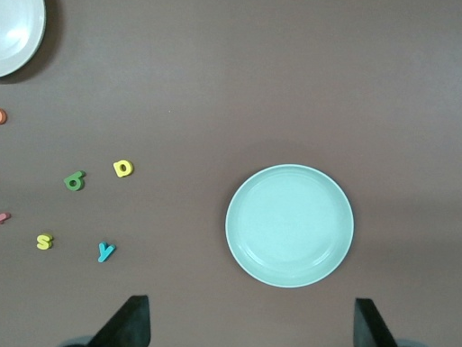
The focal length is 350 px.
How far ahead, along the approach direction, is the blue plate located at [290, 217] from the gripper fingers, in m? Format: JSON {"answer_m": 0.394}
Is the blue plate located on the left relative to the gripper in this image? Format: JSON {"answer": false}
